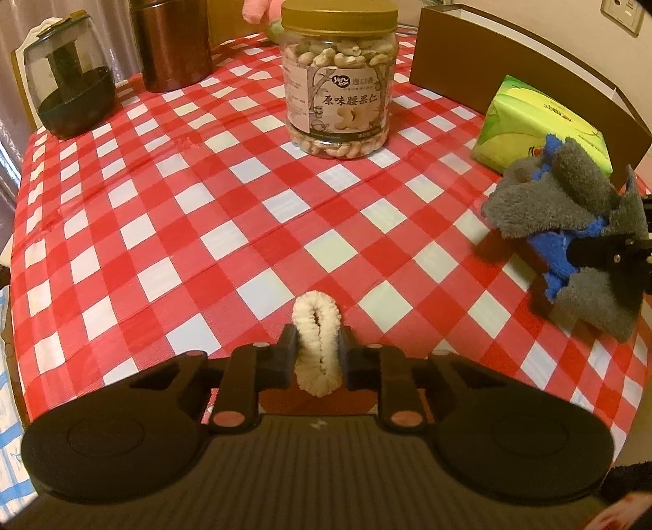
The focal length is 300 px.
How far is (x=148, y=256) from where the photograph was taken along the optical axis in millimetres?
200

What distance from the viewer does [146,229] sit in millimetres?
214

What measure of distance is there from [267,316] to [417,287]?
0.100 m

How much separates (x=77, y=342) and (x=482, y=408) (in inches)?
9.12

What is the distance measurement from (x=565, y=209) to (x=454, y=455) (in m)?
0.168

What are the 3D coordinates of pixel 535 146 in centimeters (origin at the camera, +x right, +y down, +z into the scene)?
(19.6, -10.1, 20.9)

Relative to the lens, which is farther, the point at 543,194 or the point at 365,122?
the point at 365,122

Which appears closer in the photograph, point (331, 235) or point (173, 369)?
point (173, 369)

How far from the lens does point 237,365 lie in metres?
0.085

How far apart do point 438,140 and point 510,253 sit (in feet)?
0.471

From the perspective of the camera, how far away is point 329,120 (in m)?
0.232

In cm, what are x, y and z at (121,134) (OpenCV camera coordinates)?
(-23.9, -14.9, 29.1)

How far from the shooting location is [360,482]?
0.042 meters

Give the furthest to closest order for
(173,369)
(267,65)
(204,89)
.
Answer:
(267,65)
(204,89)
(173,369)

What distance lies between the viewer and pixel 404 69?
0.394m

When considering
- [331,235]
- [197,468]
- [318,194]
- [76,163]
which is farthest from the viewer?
[76,163]

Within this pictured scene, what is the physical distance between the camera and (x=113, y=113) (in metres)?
0.324

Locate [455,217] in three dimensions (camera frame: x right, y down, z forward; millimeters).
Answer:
(114, -33, 232)

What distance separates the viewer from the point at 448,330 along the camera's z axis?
0.586 ft

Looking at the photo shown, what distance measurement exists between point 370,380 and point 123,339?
0.160 metres

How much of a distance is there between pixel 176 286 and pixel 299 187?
12.4 centimetres

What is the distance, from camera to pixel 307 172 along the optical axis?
0.255 metres

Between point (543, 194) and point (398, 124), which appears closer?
point (543, 194)
